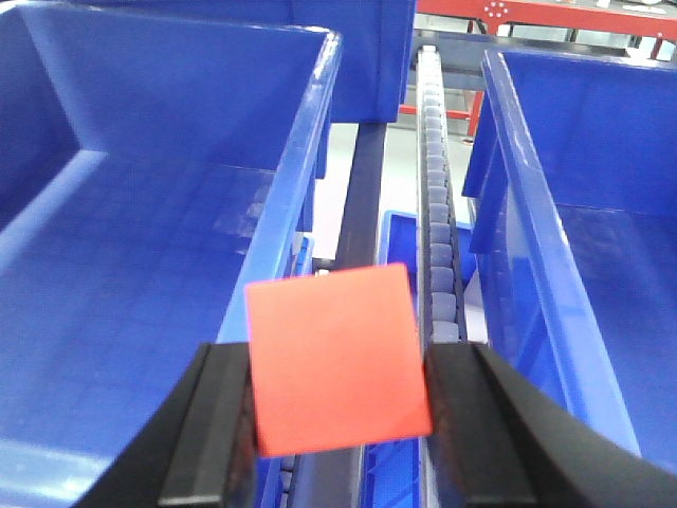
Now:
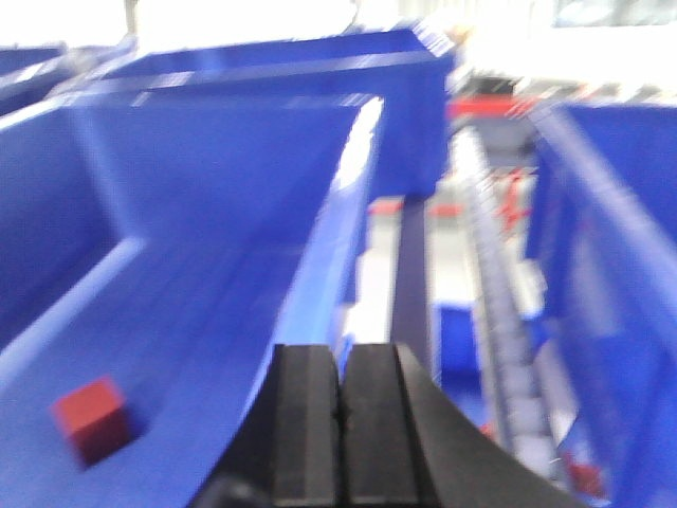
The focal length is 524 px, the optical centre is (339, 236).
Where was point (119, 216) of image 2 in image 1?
[76, 124]
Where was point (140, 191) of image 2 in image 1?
[97, 101]
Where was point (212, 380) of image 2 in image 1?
[175, 296]
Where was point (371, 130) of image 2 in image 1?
[331, 67]
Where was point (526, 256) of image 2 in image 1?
[463, 194]
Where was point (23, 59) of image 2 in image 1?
out of view
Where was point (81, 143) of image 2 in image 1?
[35, 47]
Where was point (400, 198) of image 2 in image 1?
[357, 122]
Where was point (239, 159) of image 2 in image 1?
[200, 78]
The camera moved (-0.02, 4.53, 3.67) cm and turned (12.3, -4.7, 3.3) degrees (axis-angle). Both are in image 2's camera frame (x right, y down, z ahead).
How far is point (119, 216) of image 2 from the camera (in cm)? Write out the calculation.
Match in image 1: (76, 124)
Lens distortion: small
Corrected for the turn = (76, 124) rotated by (-12.3, 4.7, -3.3) degrees = (130, 253)
Parallax in y = 253 - 216 = 37 px
Pixels from centre = 253 - 236 = 17 px
Depth = (focal length * move down - pixels from centre * move ahead) / parallax = (524 * 4.53 - 17 * 3.67) / 37 = (2373.72 - 62.39) / 37 = 2311.33 / 37 = 62.5 cm
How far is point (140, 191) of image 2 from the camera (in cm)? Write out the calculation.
Match in image 1: (97, 101)
Lens distortion: small
Corrected for the turn = (97, 101) rotated by (-12.3, 4.7, -3.3) degrees = (150, 231)
Parallax in y = 231 - 191 = 40 px
Pixels from centre = 231 - 236 = -5 px
Depth = (focal length * move down - pixels from centre * move ahead) / parallax = (524 * 4.53 - (-5) * 3.67) / 40 = (2373.72 - (-18.35)) / 40 = 2392.07 / 40 = 59.8 cm
